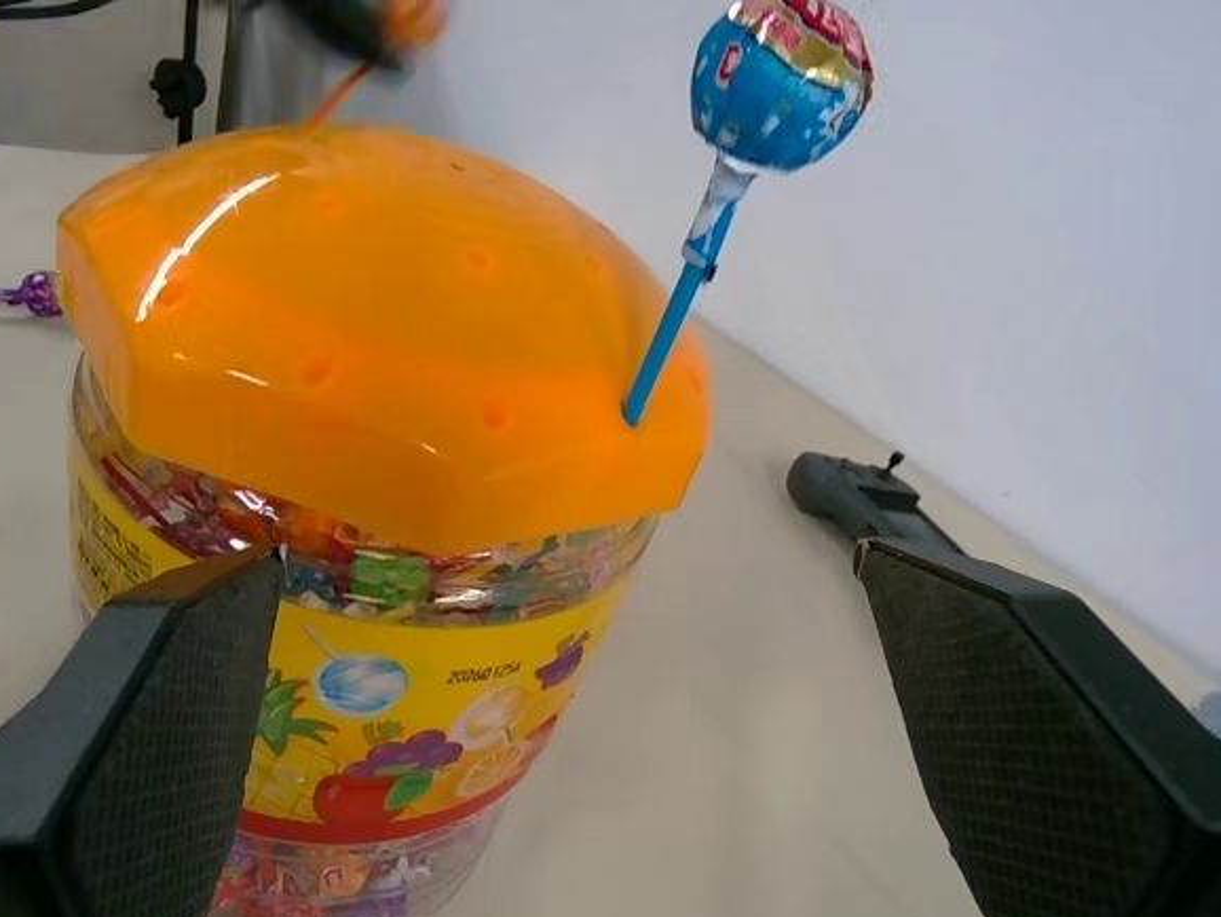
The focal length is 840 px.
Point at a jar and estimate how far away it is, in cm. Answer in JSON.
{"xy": [459, 516], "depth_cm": 13.2}
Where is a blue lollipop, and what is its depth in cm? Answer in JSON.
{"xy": [784, 75], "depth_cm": 12.0}
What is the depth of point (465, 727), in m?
0.175
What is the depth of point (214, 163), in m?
0.150
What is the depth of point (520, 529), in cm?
13.9
